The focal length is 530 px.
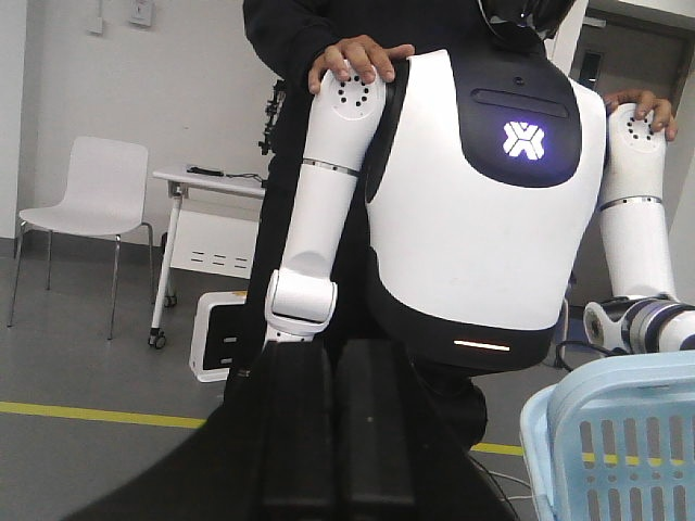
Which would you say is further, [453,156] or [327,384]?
[453,156]

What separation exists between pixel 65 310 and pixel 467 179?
7.524 feet

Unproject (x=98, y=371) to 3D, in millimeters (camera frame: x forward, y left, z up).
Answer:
(2000, 862, -506)

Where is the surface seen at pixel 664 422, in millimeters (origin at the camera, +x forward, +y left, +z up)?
(384, -237, -134)

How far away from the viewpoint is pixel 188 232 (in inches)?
91.90

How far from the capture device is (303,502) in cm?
7.5

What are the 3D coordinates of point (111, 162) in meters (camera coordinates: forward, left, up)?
(2.545, 1.036, 0.343)

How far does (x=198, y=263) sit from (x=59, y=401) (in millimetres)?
780

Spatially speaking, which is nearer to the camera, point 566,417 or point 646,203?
point 566,417

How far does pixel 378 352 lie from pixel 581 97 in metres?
0.736

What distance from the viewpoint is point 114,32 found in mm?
3009

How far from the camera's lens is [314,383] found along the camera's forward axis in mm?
101

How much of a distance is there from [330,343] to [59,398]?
130.6 cm

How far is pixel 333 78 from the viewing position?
72.0cm

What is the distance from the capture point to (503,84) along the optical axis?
70.1 centimetres

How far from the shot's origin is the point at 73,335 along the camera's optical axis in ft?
7.354

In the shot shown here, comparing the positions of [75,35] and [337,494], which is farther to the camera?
[75,35]

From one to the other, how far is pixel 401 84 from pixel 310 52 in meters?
0.174

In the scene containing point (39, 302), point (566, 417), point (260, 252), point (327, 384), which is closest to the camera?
point (327, 384)

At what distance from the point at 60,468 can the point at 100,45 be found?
2.350 m

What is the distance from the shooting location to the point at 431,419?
0.095 metres

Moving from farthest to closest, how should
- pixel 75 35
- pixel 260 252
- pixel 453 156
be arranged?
pixel 75 35, pixel 260 252, pixel 453 156

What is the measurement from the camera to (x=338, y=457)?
0.276 ft
